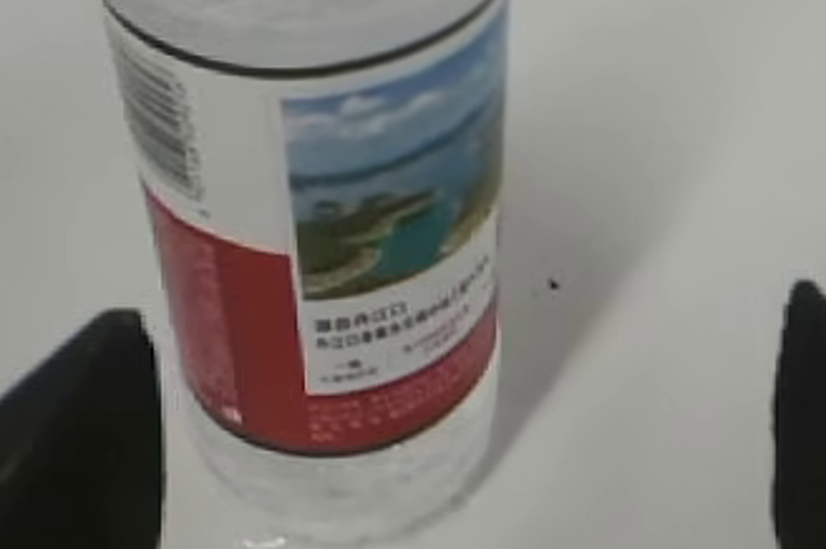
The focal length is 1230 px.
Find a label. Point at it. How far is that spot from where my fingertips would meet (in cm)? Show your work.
Where the fingertips would meet: at (469, 382), depth: about 12.1 cm
Label: at (321, 205), depth: about 17.4 cm
Ahead = object depth - fingertip depth = 17.4 - 12.1 = 5.3 cm
Right of the fingertips: about -2.1 cm
Down from the fingertips: about -1.4 cm
Total distance = sqrt(ahead^2 + right^2 + down^2) = sqrt(5.3^2 + (-2.1)^2 + (-1.4)^2) = 5.9 cm
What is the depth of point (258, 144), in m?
0.169
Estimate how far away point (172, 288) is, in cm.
20.3
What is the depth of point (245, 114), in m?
0.166
